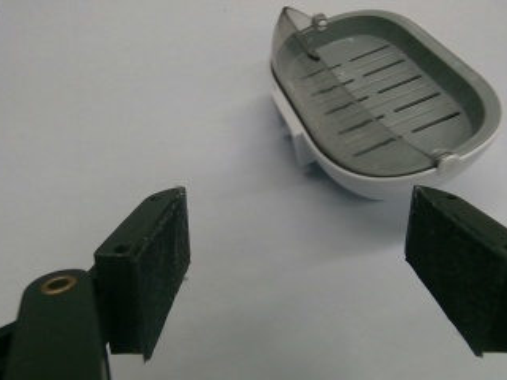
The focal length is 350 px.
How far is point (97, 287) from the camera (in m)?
0.067
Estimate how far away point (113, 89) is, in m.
0.237
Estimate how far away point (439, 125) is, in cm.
16.5
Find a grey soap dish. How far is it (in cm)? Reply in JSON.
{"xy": [390, 110], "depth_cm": 17.6}
